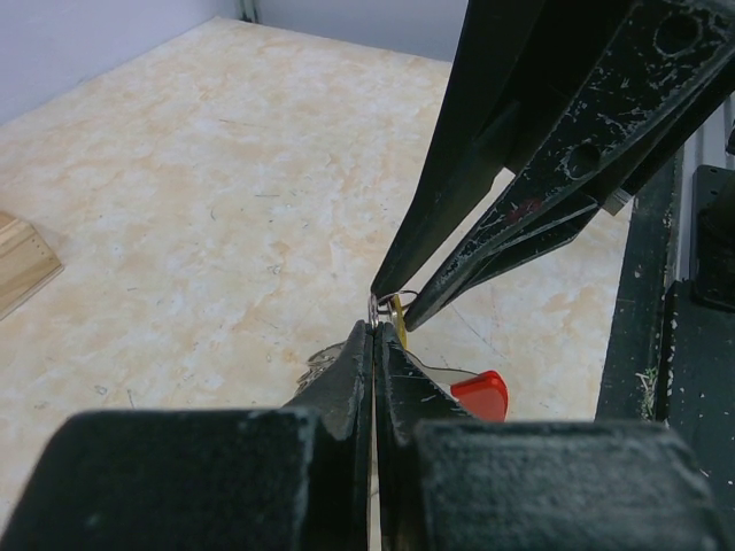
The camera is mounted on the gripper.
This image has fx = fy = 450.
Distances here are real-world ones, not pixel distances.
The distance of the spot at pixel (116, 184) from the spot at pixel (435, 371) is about 37.9 centimeters.
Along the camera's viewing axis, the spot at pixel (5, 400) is 30.3 centimeters out.
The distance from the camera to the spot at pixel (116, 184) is 46.1 centimeters.
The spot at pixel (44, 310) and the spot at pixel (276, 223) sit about 19.9 centimeters from each other.
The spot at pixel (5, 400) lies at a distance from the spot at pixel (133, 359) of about 8.4 centimeters.
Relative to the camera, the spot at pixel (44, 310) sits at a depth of 35.3 centimeters.
